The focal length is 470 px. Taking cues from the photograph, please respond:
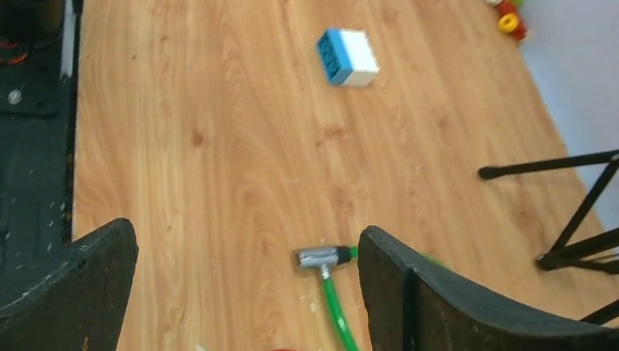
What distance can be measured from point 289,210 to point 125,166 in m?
0.166

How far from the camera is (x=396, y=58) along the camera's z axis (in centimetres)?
67.6

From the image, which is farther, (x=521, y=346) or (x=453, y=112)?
(x=453, y=112)

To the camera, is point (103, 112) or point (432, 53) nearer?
point (103, 112)

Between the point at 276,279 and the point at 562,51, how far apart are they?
0.646m

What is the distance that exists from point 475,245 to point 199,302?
34.3 centimetres

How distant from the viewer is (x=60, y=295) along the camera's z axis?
0.293 ft

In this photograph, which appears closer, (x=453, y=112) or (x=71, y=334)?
(x=71, y=334)

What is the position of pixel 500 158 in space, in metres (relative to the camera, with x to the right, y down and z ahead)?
(0.262, -0.024, 0.677)

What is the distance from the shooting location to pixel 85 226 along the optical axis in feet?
1.232

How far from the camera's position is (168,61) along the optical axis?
19.36 inches

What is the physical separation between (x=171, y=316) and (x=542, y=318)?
0.347 m

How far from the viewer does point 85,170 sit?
397mm

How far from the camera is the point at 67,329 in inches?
3.64

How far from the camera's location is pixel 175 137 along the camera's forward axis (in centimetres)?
45.3

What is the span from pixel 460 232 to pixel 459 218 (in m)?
0.019

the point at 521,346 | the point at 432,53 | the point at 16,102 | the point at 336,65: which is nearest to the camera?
the point at 521,346

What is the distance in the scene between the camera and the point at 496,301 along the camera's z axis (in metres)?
0.089

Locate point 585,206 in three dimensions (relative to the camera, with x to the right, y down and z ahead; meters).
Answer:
(0.308, 0.034, 0.555)

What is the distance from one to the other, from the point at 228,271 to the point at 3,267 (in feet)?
0.592

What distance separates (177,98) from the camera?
47.5cm

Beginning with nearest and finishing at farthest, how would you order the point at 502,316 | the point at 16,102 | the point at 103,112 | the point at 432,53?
1. the point at 502,316
2. the point at 16,102
3. the point at 103,112
4. the point at 432,53

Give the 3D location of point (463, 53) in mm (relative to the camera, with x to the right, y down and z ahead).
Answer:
(239, -193, 762)
